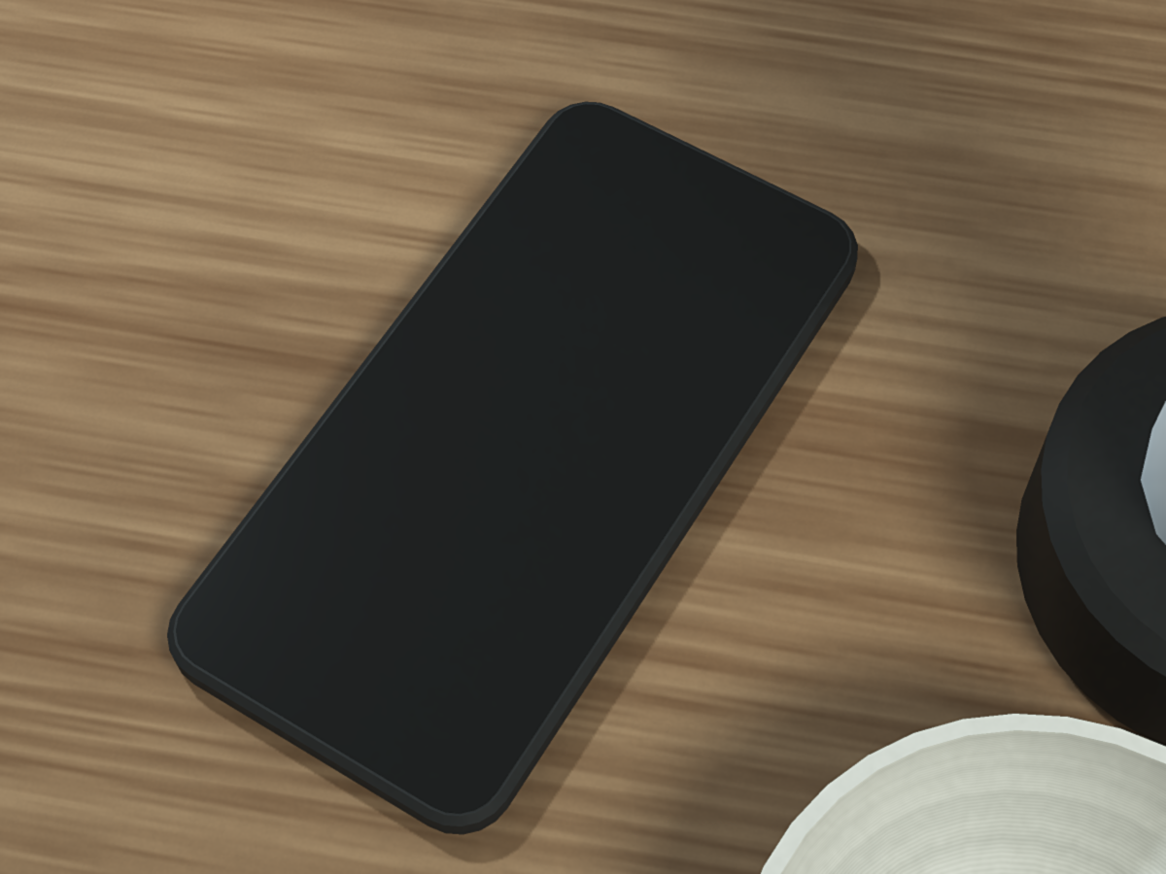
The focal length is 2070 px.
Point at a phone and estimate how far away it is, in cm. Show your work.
Position in the image: (514, 465)
Edges: (368, 354), (674, 553)
Apparent span = √((674 - 368)² + (553 - 354)²) = 365 px
Real span ≈ 7.6 cm
Distance from the camera = focal length × real span / apparent span = 2070 × 7.6 / 365 = 43.1 cm
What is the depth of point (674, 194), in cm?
44.2
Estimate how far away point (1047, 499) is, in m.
0.381
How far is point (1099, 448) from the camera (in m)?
0.382
